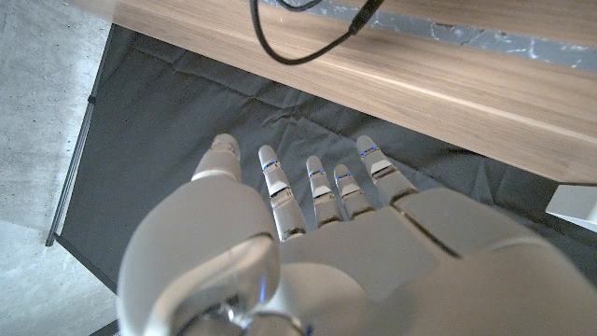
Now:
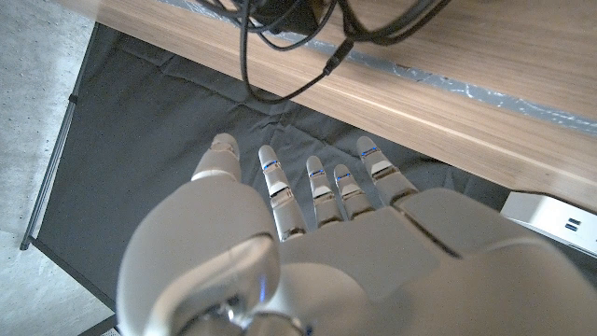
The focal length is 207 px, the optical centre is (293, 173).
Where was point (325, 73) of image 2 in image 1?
[351, 31]
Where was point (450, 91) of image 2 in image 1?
[505, 54]
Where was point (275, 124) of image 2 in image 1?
[288, 117]
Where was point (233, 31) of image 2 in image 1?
[243, 9]
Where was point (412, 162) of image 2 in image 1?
[439, 154]
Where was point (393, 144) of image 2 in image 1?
[417, 134]
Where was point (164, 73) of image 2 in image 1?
[176, 69]
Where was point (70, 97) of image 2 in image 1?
[89, 98]
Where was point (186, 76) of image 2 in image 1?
[197, 71]
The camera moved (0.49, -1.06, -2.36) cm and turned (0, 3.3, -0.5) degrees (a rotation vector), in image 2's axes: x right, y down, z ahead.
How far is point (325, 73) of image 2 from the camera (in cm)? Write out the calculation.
Match in image 1: (351, 31)
Lens distortion: small, but non-square pixels can throw off triangulation
Depth ≈ 14.5 cm
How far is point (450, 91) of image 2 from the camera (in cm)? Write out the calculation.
Match in image 1: (505, 54)
Lens distortion: small, but non-square pixels can throw off triangulation
Depth ≈ 17.0 cm
